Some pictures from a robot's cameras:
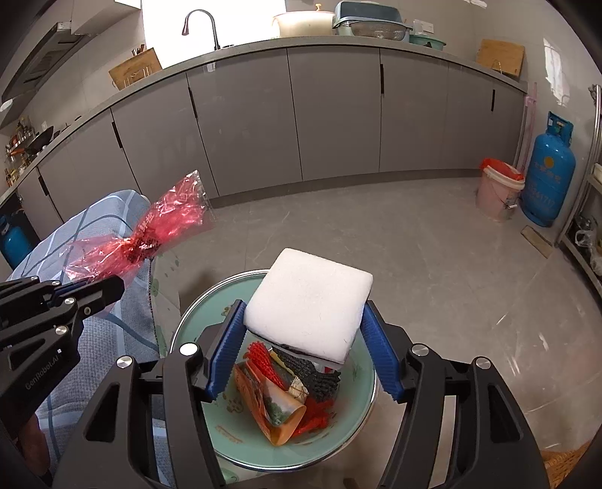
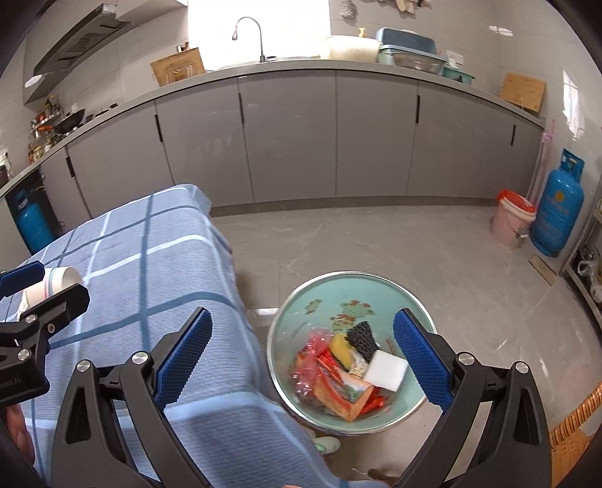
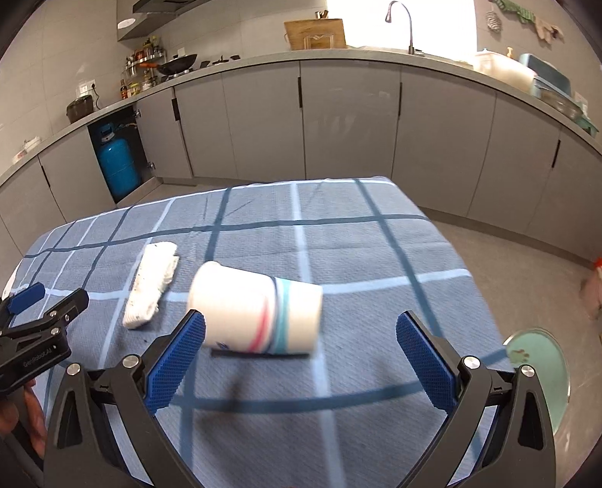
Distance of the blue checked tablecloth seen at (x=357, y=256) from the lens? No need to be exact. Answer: 246 mm
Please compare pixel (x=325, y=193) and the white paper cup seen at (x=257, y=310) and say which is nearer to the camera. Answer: the white paper cup seen at (x=257, y=310)
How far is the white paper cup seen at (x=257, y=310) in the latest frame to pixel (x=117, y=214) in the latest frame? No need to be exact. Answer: 397 mm
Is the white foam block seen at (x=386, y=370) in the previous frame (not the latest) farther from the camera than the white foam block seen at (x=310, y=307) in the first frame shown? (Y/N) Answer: Y
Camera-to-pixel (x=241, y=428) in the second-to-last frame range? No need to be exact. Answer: 108 mm
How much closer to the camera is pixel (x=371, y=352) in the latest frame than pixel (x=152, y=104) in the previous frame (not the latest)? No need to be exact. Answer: 617 mm
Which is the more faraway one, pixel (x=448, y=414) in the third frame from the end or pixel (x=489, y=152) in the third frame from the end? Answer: pixel (x=489, y=152) in the third frame from the end
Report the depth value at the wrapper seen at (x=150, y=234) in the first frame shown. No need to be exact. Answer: 127 mm
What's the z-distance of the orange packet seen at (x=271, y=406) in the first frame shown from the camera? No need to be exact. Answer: 233 mm
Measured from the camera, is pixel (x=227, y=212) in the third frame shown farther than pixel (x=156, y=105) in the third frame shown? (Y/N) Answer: N
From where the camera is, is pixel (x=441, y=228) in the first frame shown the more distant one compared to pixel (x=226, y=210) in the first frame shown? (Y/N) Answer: N
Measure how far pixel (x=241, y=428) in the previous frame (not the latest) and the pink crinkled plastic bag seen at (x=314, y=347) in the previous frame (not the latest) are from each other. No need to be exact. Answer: 256 mm
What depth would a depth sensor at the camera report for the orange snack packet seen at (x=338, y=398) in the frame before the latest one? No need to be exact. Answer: 263 mm
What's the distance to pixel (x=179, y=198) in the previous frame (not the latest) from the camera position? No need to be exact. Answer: 376 mm
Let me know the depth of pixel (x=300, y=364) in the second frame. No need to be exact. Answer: 315 mm
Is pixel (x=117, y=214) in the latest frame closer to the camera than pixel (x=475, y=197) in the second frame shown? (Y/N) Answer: Y
